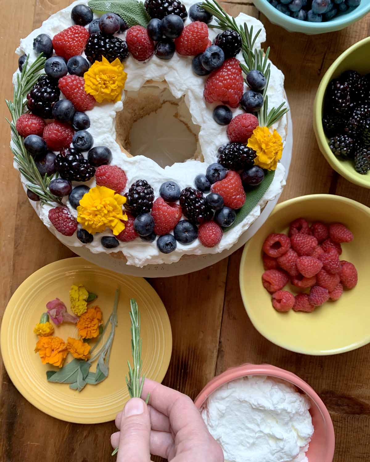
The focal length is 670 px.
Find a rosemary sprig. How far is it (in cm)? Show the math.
Pixel: (17, 139)
Endpoints: (27, 56), (44, 203)
Apparent span = √((44 - 27)² + (203 - 56)²) = 148 px
Real span ≈ 12.2 cm
Distance = focal length · real span / apparent span = 670 · 12.2 / 148 = 55.2 cm
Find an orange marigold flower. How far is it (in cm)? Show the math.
Pixel: (90, 323)
Endpoints: (84, 338), (97, 306)
Apparent span = √((97 - 84)² + (338 - 306)²) = 35 px
Real span ≈ 3.4 cm
Distance = focal length · real span / apparent span = 670 · 3.4 / 35 = 65.1 cm
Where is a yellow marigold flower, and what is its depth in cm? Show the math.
Pixel: (101, 210)
Endpoints: (79, 203), (126, 219)
Apparent span = √((126 - 79)² + (219 - 203)²) = 50 px
Real span ≈ 4.0 cm
Distance = focal length · real span / apparent span = 670 · 4.0 / 50 = 53.6 cm
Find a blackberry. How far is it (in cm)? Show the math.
Pixel: (105, 48)
Endpoints: (85, 46), (128, 49)
Apparent span = √((128 - 85)² + (49 - 46)²) = 43 px
Real span ≈ 3.5 cm
Distance = focal length · real span / apparent span = 670 · 3.5 / 43 = 54.5 cm
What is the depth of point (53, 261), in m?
0.680
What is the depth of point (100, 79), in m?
0.533
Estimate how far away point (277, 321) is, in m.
0.662
